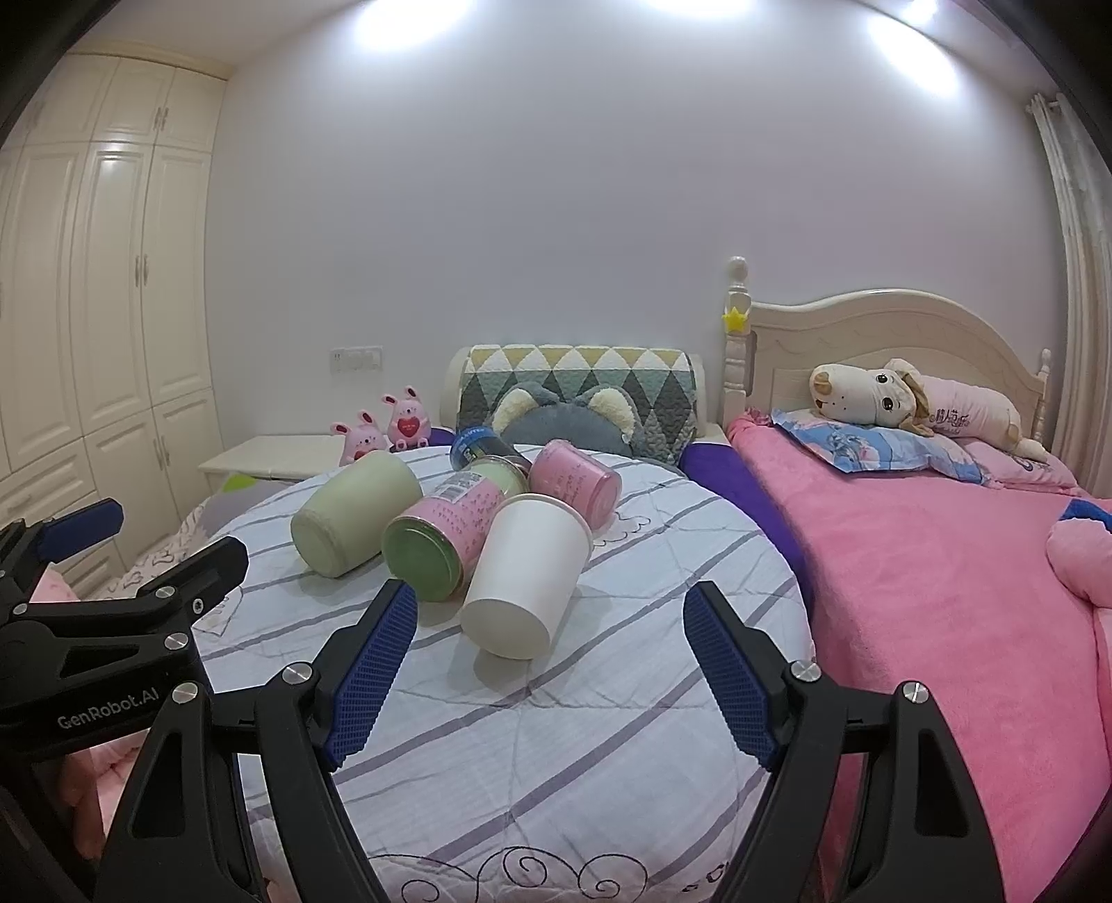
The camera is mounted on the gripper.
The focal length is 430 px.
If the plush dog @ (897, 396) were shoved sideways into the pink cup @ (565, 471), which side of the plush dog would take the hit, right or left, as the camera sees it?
Left.

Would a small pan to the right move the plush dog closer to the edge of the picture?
No.

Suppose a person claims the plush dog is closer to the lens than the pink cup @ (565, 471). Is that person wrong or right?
Wrong.

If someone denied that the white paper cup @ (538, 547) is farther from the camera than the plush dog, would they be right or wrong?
Right.

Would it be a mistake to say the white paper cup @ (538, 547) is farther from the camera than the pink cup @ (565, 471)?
Yes.

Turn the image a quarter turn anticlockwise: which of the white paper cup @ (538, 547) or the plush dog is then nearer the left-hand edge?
The plush dog.

